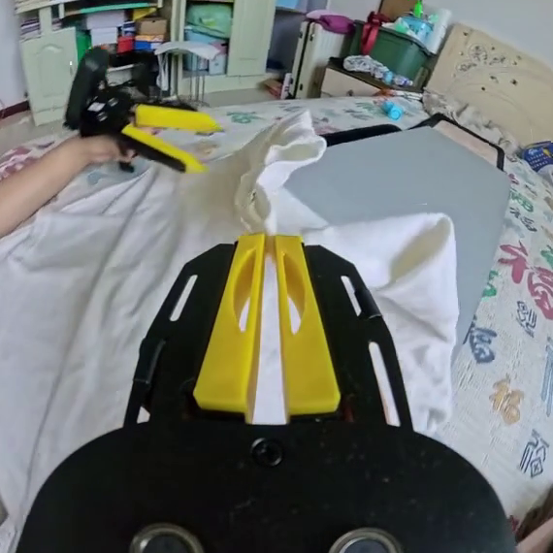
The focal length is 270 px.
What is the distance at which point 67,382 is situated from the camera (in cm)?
20.2

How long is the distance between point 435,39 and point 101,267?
6.826ft

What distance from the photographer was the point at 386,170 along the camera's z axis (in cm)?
56.7

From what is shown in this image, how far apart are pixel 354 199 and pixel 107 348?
0.43m

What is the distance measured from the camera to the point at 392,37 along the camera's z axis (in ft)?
3.81

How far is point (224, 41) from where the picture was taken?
162.9 centimetres

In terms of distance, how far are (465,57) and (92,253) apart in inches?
81.29

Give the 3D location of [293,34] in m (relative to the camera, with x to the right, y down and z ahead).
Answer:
(0.165, -2.190, 1.894)

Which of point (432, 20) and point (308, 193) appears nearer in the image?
point (308, 193)

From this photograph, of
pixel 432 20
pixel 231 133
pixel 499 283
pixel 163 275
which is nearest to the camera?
pixel 163 275

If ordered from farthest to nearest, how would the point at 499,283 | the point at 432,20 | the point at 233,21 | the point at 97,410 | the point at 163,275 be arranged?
the point at 233,21
the point at 432,20
the point at 499,283
the point at 163,275
the point at 97,410

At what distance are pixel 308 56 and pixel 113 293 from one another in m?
2.08

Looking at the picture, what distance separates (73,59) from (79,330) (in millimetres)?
2002

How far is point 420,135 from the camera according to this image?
2.698 feet

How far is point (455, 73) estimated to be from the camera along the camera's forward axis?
46.86 inches

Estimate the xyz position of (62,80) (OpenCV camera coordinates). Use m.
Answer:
(-1.416, -1.229, 1.161)

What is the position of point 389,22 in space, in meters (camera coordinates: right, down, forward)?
(0.722, -1.537, 1.149)

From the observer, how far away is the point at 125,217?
330 mm

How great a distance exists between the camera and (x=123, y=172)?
15.53 inches

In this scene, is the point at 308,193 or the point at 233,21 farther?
the point at 233,21

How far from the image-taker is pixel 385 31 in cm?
116.0

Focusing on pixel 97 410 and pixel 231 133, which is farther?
pixel 231 133

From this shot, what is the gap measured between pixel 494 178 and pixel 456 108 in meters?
0.71
